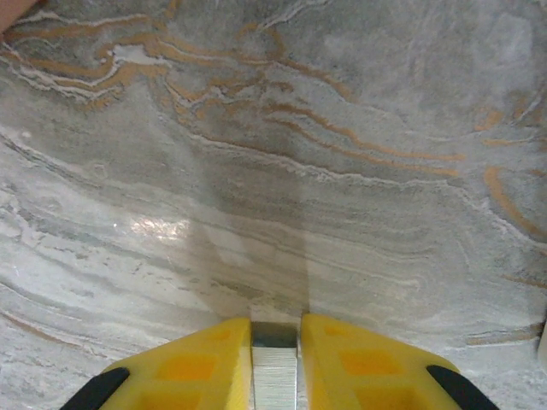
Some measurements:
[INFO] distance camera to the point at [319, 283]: 9 centimeters.
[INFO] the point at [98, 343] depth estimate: 10 centimeters.
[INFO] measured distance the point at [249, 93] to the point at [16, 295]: 9 centimeters.
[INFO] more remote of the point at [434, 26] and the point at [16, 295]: The point at [16, 295].
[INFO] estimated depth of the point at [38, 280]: 9 centimeters.
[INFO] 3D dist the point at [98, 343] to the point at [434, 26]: 12 centimeters.
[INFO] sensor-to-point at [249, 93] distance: 7 centimeters.
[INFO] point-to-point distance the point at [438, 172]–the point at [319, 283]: 4 centimeters.
